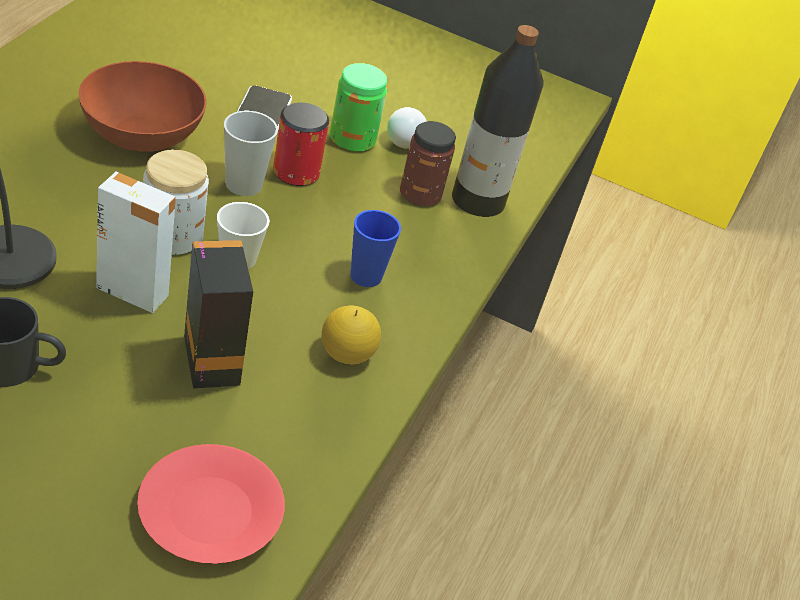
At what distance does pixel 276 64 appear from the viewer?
2.08 meters

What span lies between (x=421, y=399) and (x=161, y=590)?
44.0 cm

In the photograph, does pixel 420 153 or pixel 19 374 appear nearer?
pixel 19 374

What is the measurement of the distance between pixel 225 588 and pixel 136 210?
0.48 meters

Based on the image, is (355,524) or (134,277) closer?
(134,277)

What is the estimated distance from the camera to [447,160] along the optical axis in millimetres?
1817

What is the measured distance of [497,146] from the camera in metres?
1.79

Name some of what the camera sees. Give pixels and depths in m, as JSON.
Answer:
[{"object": "cup", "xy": [243, 227], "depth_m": 1.703}, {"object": "bowl", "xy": [142, 104], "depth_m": 1.908}]

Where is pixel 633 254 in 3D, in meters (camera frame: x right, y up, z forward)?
(0.565, 0.110, 2.894)

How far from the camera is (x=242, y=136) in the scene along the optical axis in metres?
1.80

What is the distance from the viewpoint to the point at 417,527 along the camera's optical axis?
7.188ft

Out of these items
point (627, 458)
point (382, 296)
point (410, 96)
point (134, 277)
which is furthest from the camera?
point (627, 458)

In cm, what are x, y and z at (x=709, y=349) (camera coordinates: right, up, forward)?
(69.8, -11.2, 269.5)

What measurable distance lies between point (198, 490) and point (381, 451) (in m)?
0.24

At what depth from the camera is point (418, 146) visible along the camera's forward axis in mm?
1806

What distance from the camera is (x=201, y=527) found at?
1366 mm

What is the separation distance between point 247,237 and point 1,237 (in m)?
0.33

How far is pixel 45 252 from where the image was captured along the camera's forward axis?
1.62m
